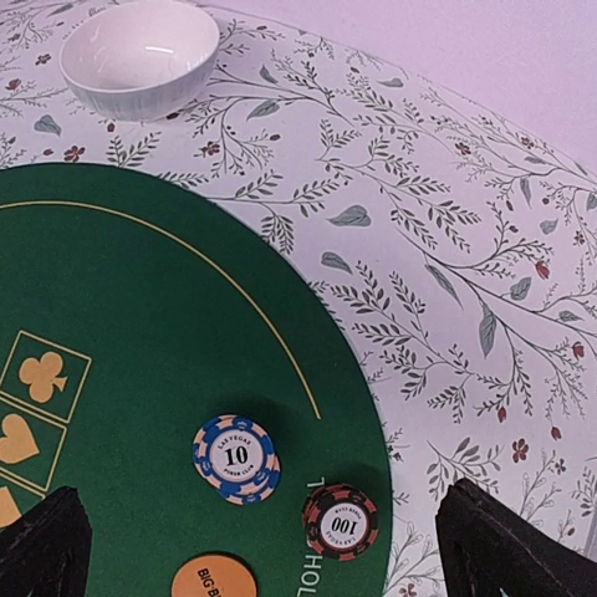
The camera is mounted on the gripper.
Tell me the end-effector-frame translation to the bowl at <141, 56>. (Unit: cm) Return JSON. Count right and up and forward as positive. Answer: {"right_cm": -9.5, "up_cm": 13.6, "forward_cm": 29.1}
What is the remaining forward travel for the fingers to reach the orange chip at <208, 572> (cm)? Return JSON. Answer: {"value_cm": 5.6}
Say whether the arm needs to shift left or right to align with the orange chip at <208, 572>. Return JSON. Answer: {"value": "left"}
